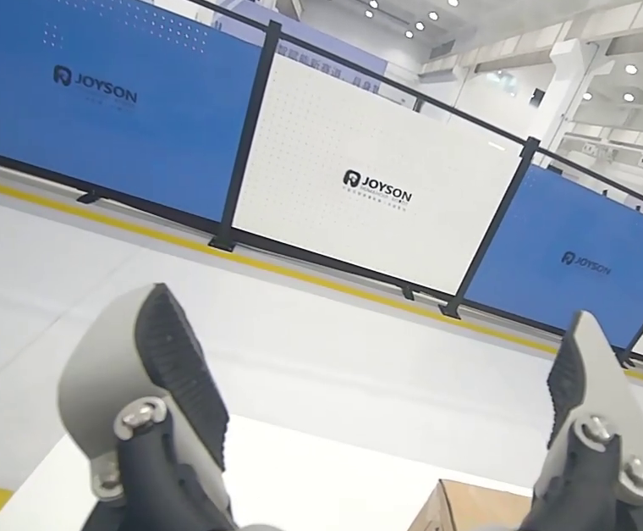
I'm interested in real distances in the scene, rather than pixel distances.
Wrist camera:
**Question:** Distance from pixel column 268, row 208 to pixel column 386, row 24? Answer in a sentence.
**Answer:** From pixel column 386, row 24 to pixel column 268, row 208 it is 7.23 metres.

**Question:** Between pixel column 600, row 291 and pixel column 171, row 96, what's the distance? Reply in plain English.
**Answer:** Straight-line distance, pixel column 600, row 291 to pixel column 171, row 96: 2.90 metres.

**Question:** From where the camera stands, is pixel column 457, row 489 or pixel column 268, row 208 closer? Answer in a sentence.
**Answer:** Of pixel column 268, row 208 and pixel column 457, row 489, the one nearer the lens is pixel column 457, row 489.

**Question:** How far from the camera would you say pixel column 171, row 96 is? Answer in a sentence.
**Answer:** Pixel column 171, row 96 sits 2.12 metres from the camera.

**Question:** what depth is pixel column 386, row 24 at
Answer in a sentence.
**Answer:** The camera is separated from pixel column 386, row 24 by 7.94 metres.

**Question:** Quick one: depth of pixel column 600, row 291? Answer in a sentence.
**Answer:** The camera's distance to pixel column 600, row 291 comes out to 2.59 metres.

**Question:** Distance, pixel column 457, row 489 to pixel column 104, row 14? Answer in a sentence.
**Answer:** From pixel column 457, row 489 to pixel column 104, row 14 it is 2.41 metres.

